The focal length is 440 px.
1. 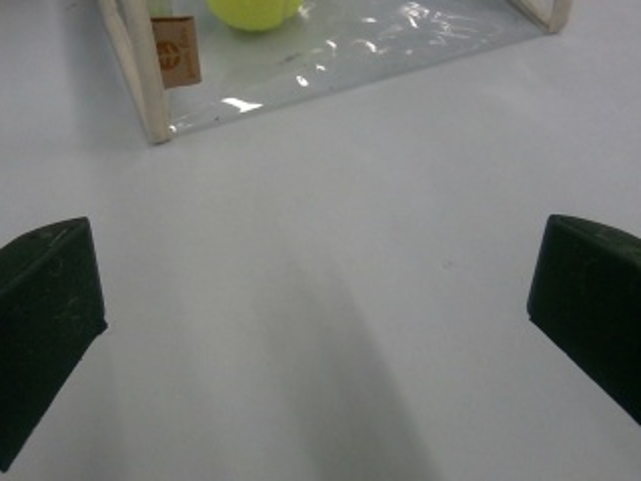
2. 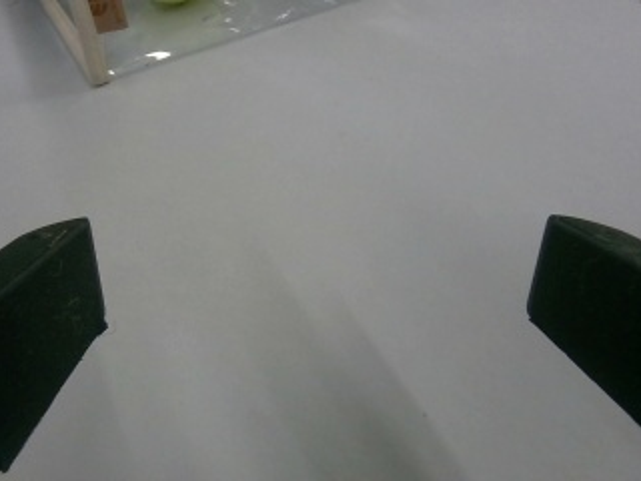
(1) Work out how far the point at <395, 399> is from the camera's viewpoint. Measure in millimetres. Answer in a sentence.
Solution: The distance between the camera and the point at <395, 399> comes out to 141 mm.
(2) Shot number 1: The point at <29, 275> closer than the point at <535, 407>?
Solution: Yes.
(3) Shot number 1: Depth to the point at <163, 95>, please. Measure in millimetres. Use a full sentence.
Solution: The image puts the point at <163, 95> at a depth of 188 mm.
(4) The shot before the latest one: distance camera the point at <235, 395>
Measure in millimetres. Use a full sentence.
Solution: In camera coordinates, the point at <235, 395> has a depth of 149 mm.
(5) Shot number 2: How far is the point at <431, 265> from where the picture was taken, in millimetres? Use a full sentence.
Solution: The point at <431, 265> has a depth from the camera of 175 mm.
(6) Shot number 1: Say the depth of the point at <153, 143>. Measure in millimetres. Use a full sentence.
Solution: In camera coordinates, the point at <153, 143> has a depth of 207 mm.
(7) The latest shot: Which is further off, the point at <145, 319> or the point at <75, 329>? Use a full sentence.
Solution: Between the point at <75, 329> and the point at <145, 319>, the one that lies farther from the camera is the point at <145, 319>.
